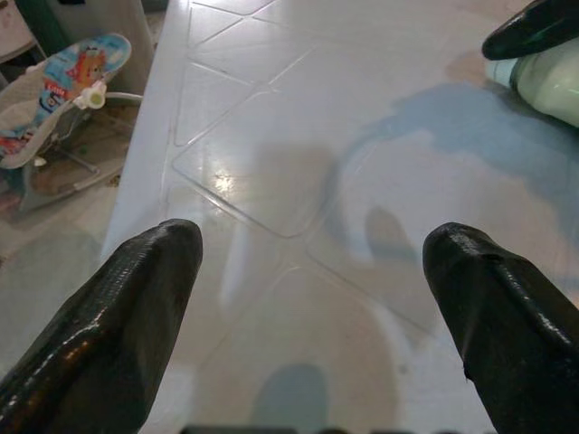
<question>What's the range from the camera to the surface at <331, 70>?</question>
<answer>32.0 cm</answer>
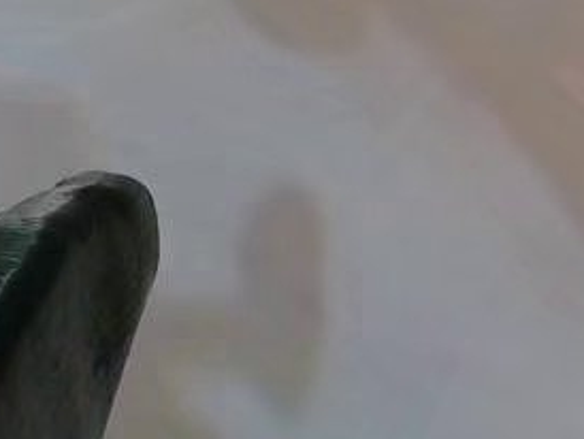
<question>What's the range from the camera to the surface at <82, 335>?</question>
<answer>8.4 cm</answer>
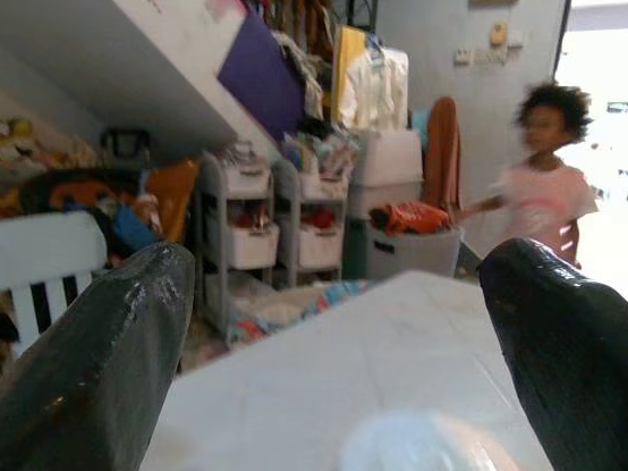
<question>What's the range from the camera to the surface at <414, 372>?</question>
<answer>41.1 cm</answer>
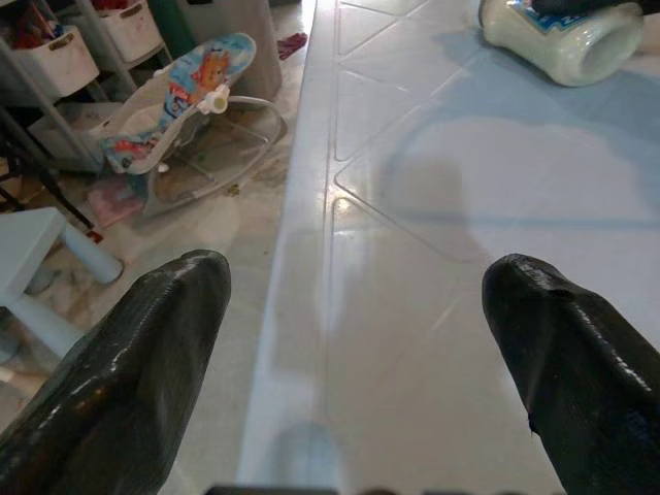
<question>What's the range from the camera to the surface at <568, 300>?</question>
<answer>7.3 cm</answer>
